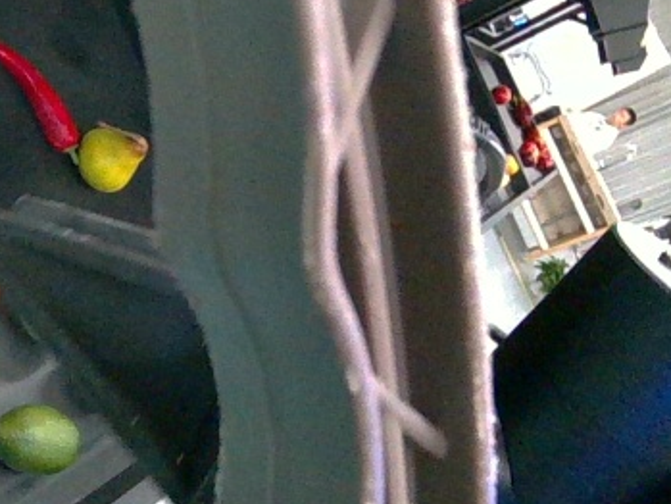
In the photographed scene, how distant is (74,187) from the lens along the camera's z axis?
2.609ft

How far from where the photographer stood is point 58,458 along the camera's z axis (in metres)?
0.601

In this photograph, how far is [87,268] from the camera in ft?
0.451

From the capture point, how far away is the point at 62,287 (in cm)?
13.7

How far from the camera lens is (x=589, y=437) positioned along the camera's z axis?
17.2 centimetres

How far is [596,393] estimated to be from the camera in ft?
0.560

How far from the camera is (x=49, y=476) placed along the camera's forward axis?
2.090ft

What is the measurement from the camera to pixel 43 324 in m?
0.137

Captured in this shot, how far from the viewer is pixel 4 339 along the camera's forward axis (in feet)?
2.112

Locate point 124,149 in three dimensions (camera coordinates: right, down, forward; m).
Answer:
(-0.227, -0.110, 0.798)
